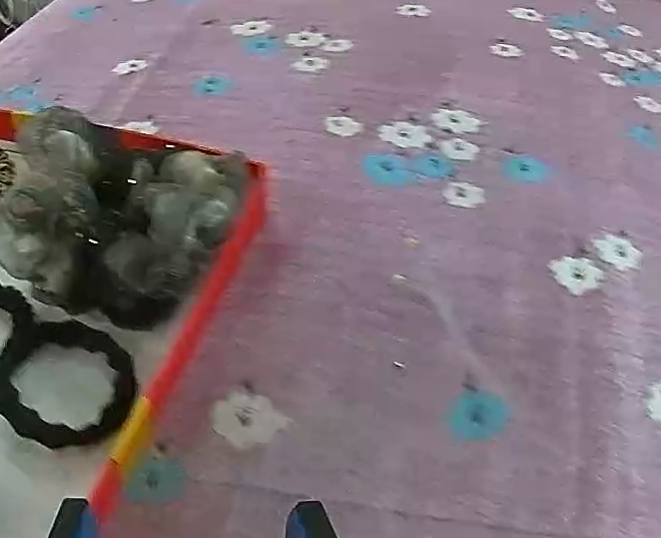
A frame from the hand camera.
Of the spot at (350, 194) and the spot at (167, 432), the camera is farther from the spot at (350, 194).
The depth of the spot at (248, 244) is 282 mm.
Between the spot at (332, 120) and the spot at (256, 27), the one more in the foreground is the spot at (332, 120).
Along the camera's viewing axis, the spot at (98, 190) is 238 mm out.
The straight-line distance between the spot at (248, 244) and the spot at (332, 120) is 105 mm.
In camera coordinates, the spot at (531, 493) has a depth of 215 mm.
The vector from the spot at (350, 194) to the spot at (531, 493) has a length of 165 mm.
